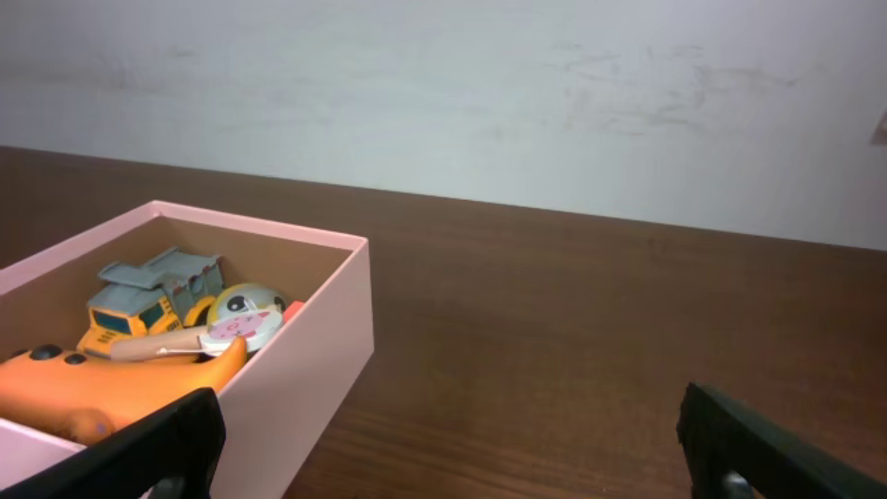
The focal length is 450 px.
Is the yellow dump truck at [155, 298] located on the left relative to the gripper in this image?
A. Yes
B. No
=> A.
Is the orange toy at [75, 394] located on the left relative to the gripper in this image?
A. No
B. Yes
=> B.
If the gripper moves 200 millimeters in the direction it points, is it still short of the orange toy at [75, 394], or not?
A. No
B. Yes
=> A.
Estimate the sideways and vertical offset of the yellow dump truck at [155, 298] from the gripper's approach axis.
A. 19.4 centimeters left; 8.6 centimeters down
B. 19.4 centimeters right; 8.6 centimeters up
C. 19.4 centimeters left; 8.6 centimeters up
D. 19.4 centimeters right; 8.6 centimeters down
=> A.
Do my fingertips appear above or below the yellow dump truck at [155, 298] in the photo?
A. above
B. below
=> B.
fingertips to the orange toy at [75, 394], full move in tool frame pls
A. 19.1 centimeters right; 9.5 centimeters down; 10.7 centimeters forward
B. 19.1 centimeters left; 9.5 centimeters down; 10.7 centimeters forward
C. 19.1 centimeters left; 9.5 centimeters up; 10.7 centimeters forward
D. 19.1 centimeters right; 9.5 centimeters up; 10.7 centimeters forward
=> B.
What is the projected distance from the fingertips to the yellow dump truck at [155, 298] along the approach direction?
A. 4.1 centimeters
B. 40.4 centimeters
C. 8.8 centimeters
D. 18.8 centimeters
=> D.
